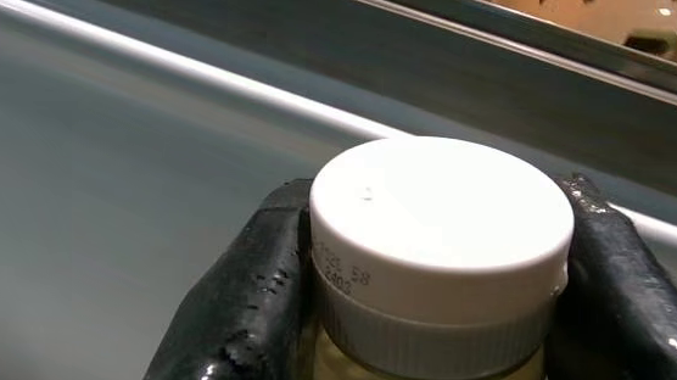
Operator: how wide would u say the smooth matt white plastic cap is
Roughly is fine. Use a full sentence.
Robot: Width-wise, the smooth matt white plastic cap comes in at 3 cm.
Operator: If I'm looking through this camera, how far away is the smooth matt white plastic cap? Roughly is fine. Use a full sentence.
Robot: The smooth matt white plastic cap sits 6 cm from the camera.
